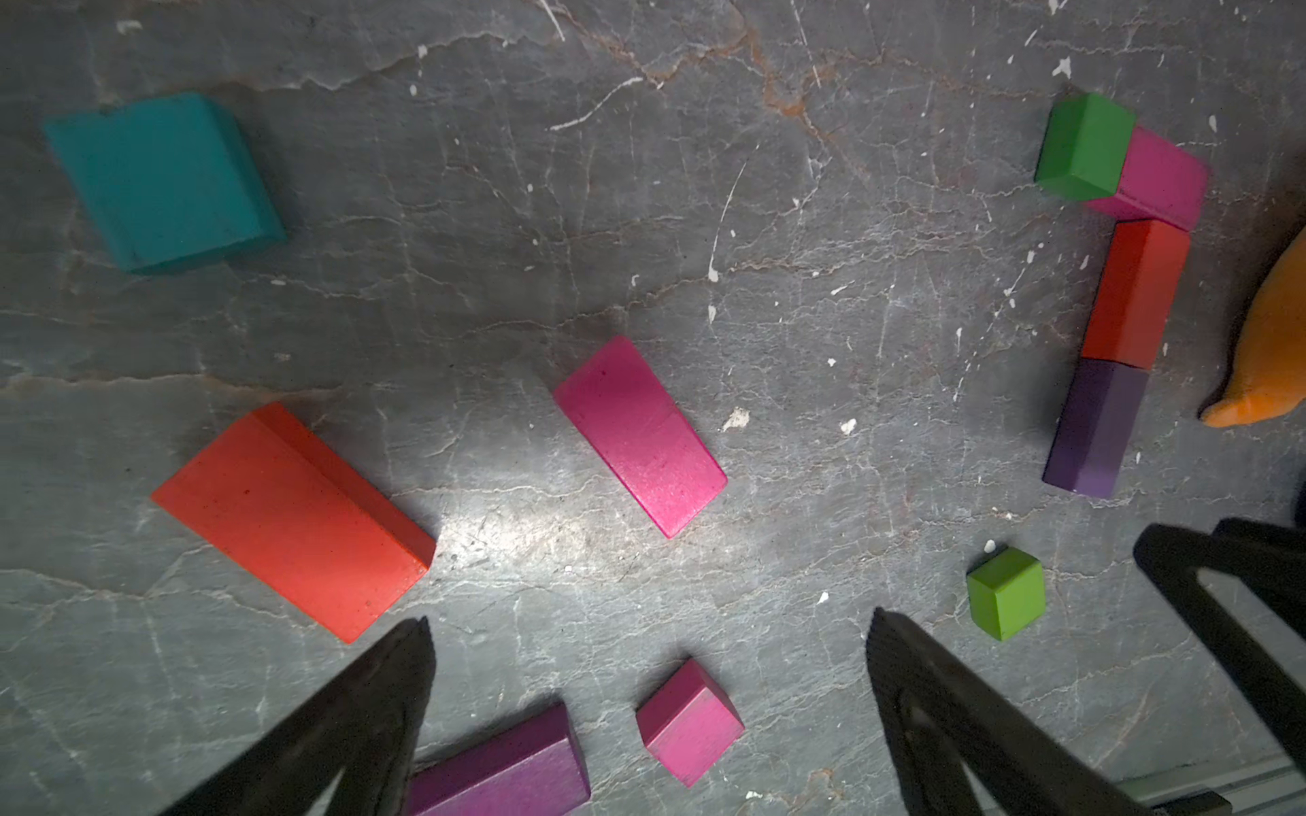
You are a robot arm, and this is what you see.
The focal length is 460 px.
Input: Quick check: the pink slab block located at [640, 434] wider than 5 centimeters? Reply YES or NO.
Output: NO
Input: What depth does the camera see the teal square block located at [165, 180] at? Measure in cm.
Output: approx. 10.2 centimeters
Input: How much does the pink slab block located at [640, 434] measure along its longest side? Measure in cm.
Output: approx. 6.1 centimeters
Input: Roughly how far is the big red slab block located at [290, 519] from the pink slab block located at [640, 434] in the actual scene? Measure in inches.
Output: approx. 3.8 inches
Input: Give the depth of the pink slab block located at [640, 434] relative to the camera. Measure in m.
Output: approx. 0.145 meters
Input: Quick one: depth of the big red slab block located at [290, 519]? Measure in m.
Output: approx. 0.120 meters
